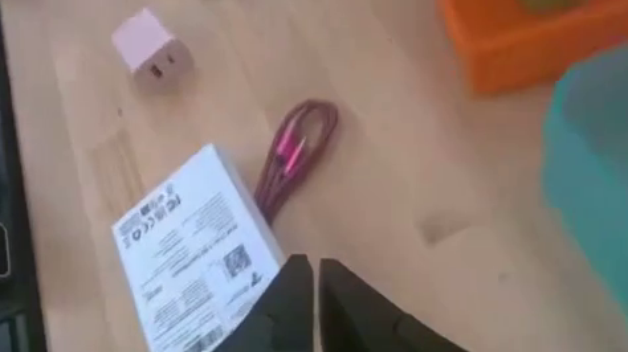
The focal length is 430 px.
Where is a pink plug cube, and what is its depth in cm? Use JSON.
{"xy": [155, 53], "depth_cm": 29.3}
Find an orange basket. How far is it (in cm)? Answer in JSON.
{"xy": [520, 46], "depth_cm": 19.3}
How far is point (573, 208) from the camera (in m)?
0.198
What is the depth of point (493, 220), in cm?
21.7
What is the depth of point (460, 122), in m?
0.239
